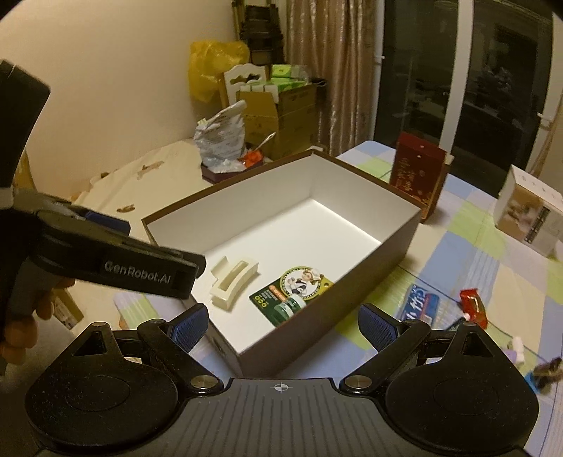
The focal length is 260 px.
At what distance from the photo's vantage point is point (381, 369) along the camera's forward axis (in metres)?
0.062

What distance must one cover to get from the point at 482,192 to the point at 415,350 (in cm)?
77.8

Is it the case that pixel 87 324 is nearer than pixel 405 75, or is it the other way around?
pixel 87 324

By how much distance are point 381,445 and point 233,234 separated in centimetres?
44.4

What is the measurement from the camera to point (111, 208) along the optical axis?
3.453ft

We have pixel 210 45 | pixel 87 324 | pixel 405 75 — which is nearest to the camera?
pixel 87 324

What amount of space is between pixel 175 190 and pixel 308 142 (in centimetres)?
81.8

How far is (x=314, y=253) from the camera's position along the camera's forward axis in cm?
44.0

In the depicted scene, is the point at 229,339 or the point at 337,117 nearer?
the point at 229,339

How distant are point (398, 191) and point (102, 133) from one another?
1545 mm

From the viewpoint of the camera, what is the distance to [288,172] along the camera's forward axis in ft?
1.558

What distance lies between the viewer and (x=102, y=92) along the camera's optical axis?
1.022 metres

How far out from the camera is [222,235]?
17.65 inches

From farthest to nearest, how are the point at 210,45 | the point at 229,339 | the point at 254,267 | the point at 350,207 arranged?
the point at 210,45 > the point at 350,207 > the point at 254,267 > the point at 229,339

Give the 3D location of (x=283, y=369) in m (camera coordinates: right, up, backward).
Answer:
(0.003, -0.155, -0.297)

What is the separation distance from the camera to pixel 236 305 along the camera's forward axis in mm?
367

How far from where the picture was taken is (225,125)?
1.120m

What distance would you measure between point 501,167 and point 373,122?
3.310 feet

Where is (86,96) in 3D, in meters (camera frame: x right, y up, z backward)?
(-1.059, 0.796, -0.961)

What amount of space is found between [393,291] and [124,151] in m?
1.607

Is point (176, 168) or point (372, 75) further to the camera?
point (372, 75)

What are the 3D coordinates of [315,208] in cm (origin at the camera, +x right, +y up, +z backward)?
(6.8, 7.1, -53.3)

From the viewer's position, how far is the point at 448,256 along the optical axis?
429 mm
